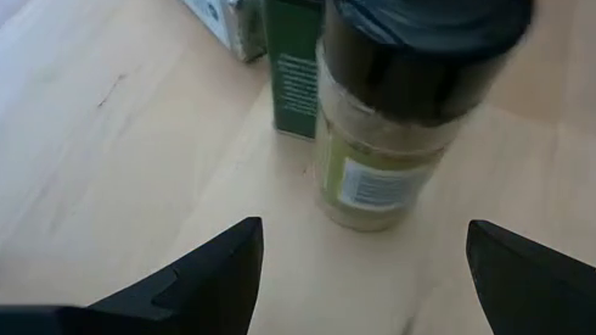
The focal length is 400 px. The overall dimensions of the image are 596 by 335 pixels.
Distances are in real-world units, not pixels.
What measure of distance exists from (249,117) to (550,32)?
0.17 meters

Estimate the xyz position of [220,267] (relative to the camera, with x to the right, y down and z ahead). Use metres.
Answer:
(-0.015, 0.019, 0.077)

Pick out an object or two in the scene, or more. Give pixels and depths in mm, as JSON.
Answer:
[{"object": "spice jar", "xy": [415, 81], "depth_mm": 75}, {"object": "green tin", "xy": [291, 68], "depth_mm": 140}]

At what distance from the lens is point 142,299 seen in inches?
2.56

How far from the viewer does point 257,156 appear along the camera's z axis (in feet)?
0.59

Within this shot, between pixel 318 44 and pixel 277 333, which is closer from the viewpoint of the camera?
pixel 318 44

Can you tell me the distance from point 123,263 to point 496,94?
7.45 inches

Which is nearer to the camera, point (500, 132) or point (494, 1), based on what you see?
point (494, 1)

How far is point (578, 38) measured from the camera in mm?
210

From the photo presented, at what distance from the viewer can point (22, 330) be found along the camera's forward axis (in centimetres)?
3.8

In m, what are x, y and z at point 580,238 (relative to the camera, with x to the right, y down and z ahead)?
(0.122, 0.030, 0.161)

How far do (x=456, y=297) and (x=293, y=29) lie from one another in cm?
11.8

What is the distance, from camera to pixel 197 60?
0.20 m

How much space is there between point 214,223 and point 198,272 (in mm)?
93

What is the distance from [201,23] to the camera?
21.4 cm

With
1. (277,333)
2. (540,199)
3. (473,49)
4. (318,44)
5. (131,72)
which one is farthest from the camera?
(131,72)

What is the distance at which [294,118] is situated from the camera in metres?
0.17

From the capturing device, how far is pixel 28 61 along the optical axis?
20.5cm
